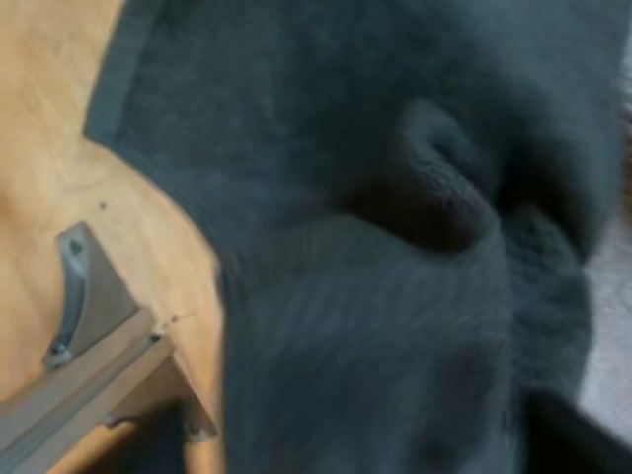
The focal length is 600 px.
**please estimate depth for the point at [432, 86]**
18.6 centimetres

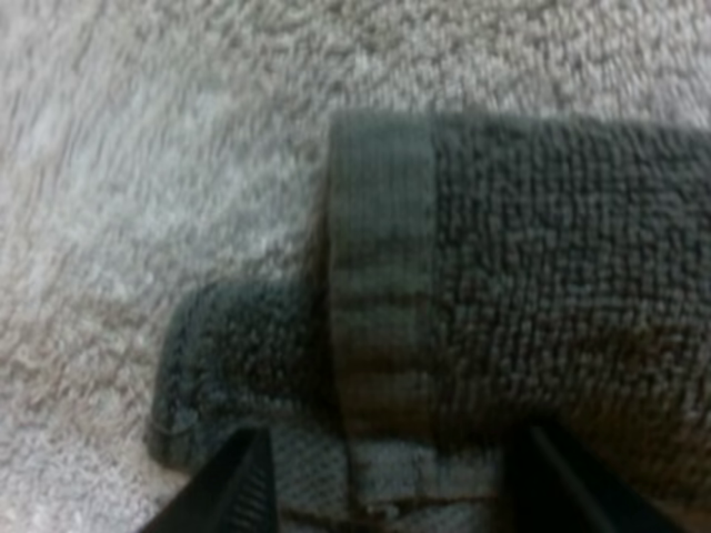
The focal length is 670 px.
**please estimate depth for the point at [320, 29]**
12.2 centimetres

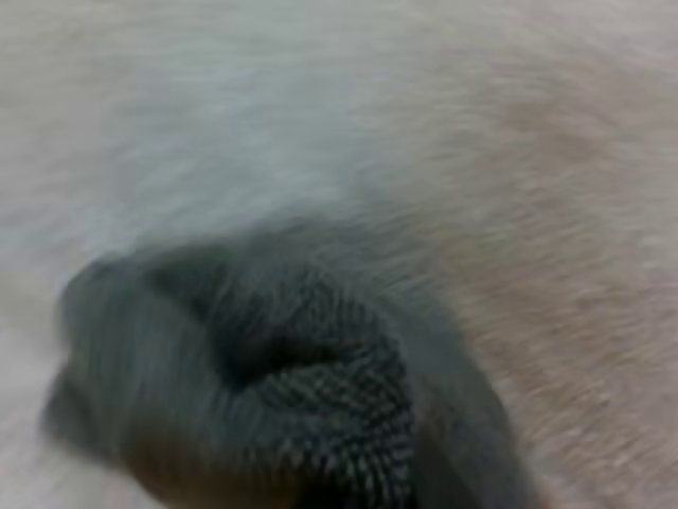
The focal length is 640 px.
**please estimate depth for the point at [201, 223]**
29.4 centimetres

